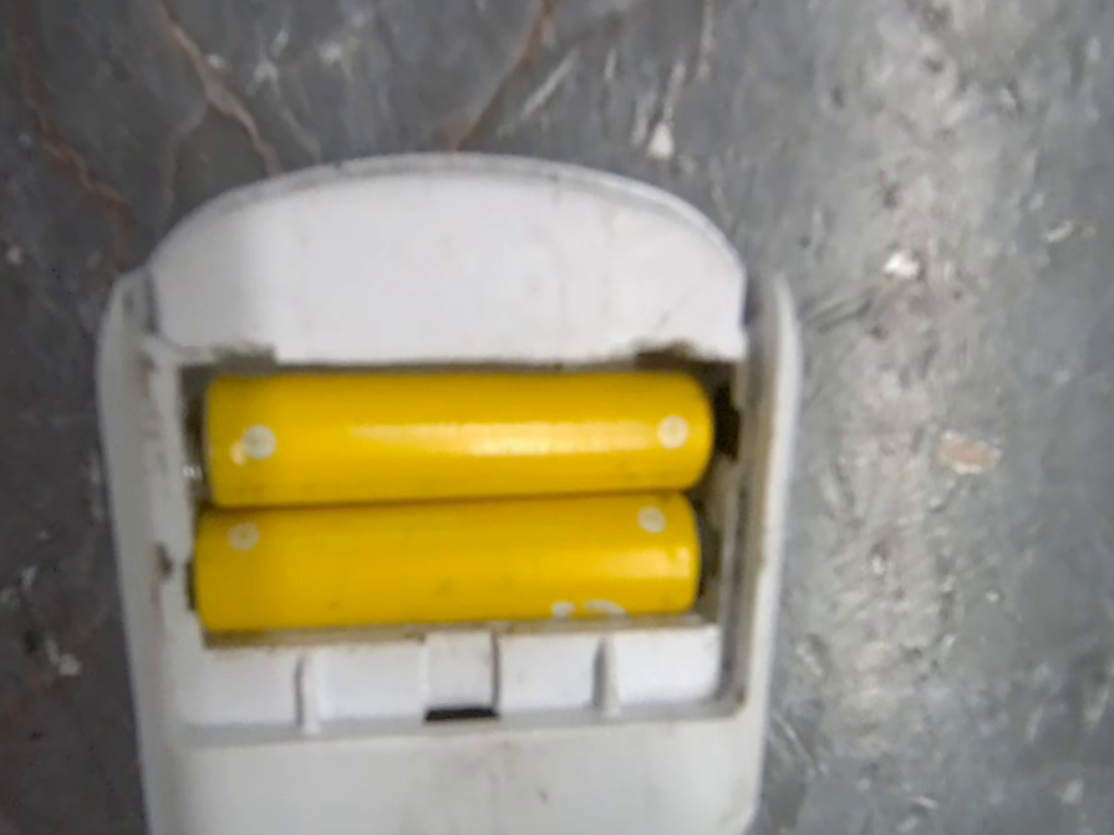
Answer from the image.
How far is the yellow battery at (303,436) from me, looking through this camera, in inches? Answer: It's about 2.7 inches away.
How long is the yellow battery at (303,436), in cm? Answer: It's about 4.3 centimetres long.
